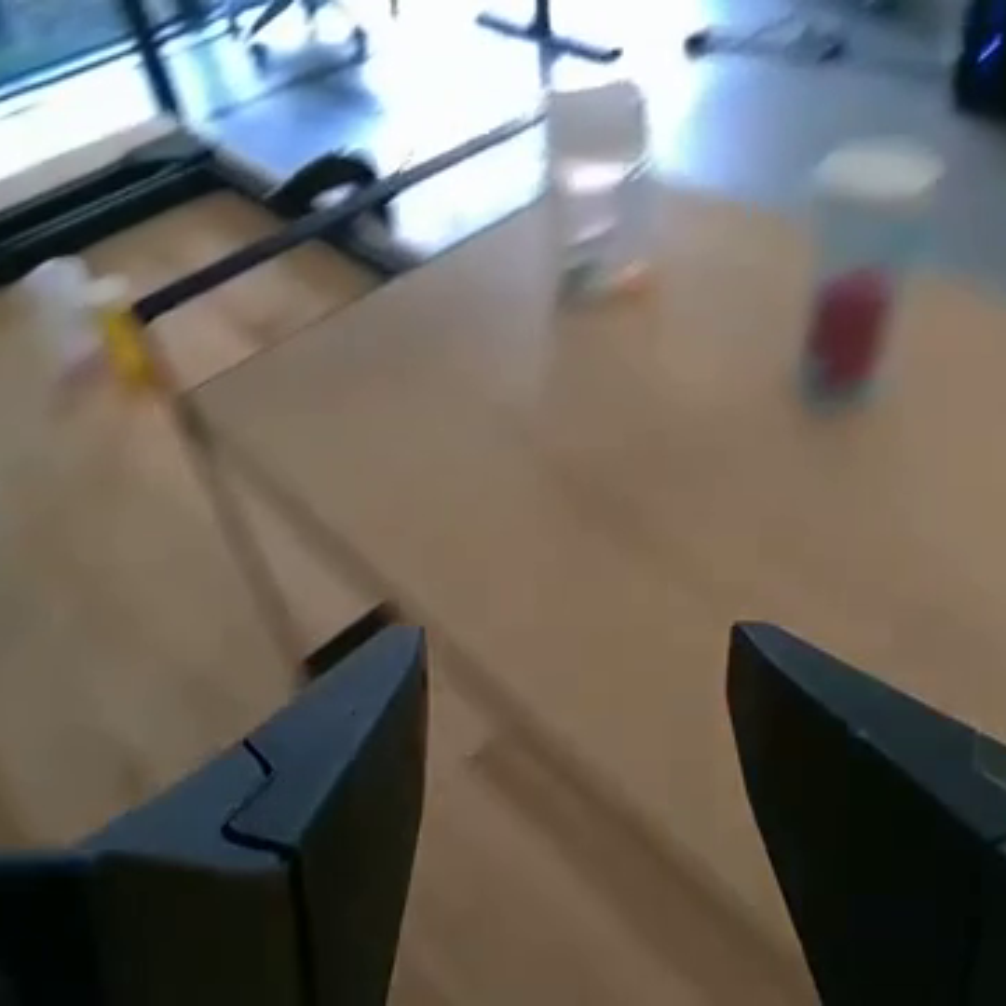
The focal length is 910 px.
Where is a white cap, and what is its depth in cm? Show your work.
Location: (884, 171)
Opposite edges: (814, 174), (940, 174)
Apparent span = 940 - 814 = 126 px
Real span ≈ 2.8 cm
Distance from the camera = focal length * real span / apparent span = 910 * 2.8 / 126 = 20.2 cm
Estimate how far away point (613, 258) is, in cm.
27.9
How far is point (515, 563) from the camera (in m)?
0.22
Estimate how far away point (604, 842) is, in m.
0.32
